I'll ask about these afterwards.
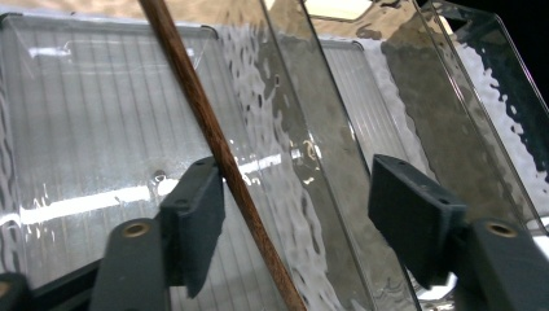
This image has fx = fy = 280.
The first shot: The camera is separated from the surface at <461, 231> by 2.8 inches.
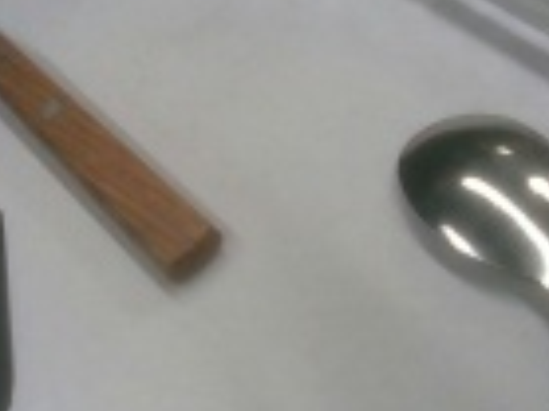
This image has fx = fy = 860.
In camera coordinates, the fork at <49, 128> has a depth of 8.8 inches.
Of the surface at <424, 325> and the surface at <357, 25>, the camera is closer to the surface at <424, 325>.
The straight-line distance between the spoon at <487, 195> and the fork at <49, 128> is 4.4 inches.
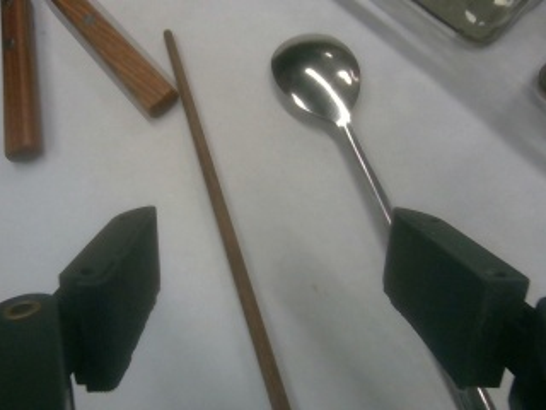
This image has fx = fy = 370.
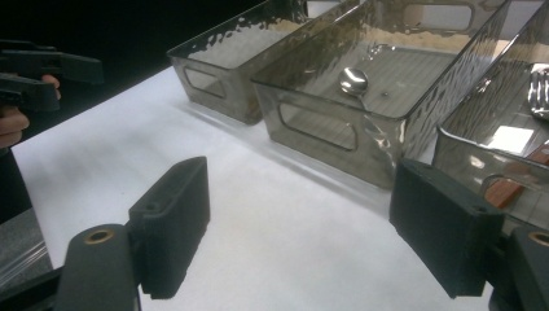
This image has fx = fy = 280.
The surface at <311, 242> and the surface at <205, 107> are 10.5 inches apart.
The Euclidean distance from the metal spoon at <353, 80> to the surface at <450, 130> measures 6.8 inches.
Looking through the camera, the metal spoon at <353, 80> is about 13.4 inches away.
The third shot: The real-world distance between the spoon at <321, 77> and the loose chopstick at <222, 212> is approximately 3.0 inches.
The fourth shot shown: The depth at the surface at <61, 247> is 10.5 inches.
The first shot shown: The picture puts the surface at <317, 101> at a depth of 7.9 inches.
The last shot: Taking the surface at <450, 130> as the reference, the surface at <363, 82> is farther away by 6.0 inches.
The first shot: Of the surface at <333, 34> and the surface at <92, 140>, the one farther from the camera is the surface at <333, 34>.
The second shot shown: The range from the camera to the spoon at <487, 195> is 8.2 inches.
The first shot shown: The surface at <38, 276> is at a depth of 5.8 inches.
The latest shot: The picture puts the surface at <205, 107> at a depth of 16.0 inches.
